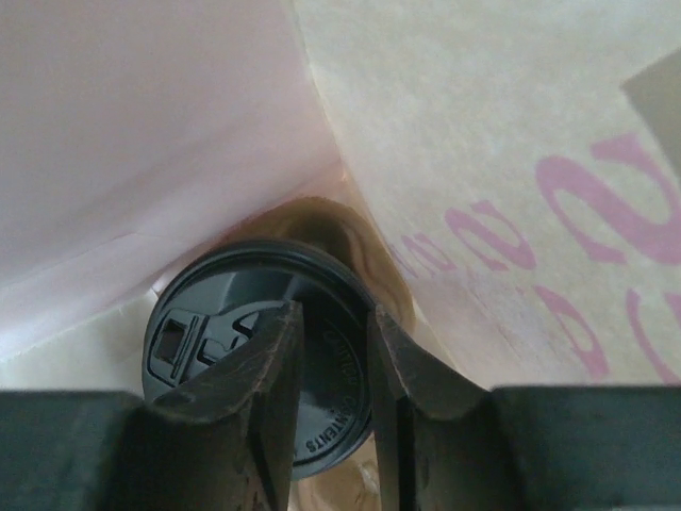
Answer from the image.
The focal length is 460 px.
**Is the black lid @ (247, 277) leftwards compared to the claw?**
yep

